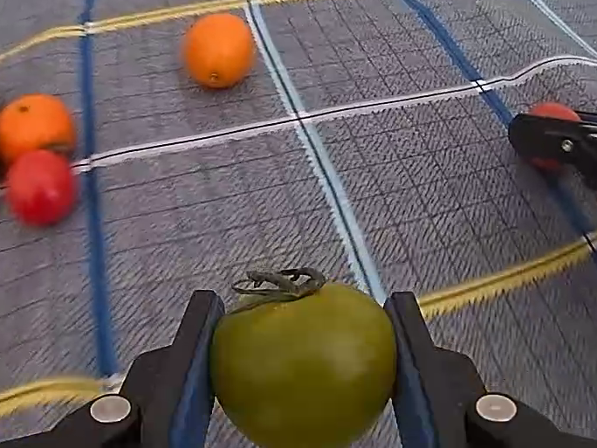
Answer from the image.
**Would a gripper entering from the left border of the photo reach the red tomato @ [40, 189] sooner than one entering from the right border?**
yes

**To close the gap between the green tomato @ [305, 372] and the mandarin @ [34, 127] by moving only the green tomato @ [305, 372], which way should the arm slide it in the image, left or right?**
left

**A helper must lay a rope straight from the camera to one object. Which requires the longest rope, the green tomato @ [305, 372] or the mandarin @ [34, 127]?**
the mandarin

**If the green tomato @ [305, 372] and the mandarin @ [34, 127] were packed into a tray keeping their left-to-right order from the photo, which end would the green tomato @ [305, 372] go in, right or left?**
right

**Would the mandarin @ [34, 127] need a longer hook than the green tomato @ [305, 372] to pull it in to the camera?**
yes

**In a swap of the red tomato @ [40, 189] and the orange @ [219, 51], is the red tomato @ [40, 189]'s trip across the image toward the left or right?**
right

